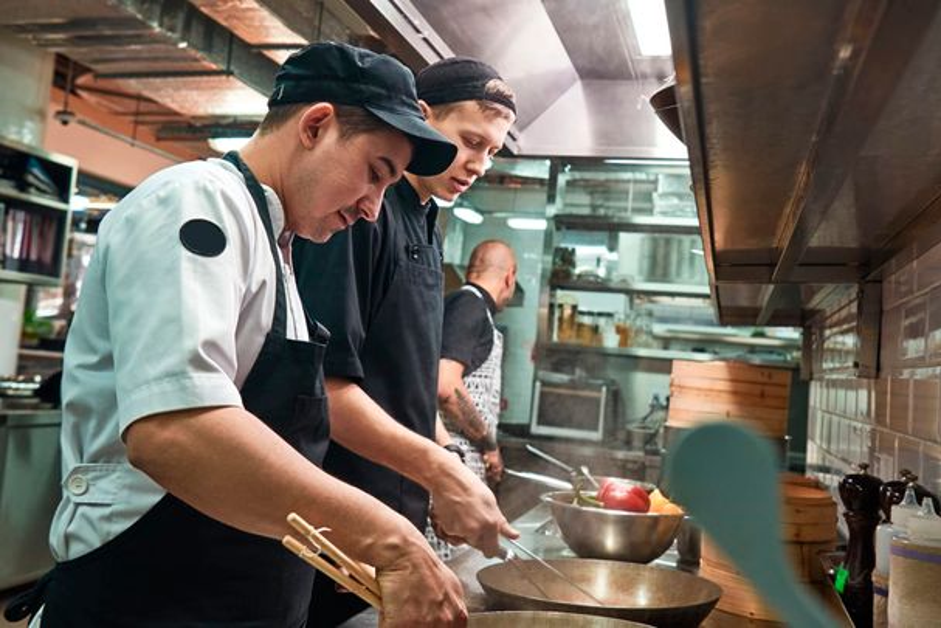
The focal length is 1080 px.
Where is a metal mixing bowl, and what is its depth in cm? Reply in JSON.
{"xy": [611, 531], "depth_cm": 193.8}
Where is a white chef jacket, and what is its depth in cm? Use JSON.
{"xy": [162, 337], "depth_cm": 123.7}
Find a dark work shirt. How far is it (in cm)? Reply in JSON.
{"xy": [382, 327], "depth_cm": 197.0}
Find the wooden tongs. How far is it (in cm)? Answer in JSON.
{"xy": [335, 562], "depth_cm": 127.8}
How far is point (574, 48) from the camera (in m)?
2.588
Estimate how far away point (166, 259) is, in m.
1.259
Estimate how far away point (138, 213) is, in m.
1.293
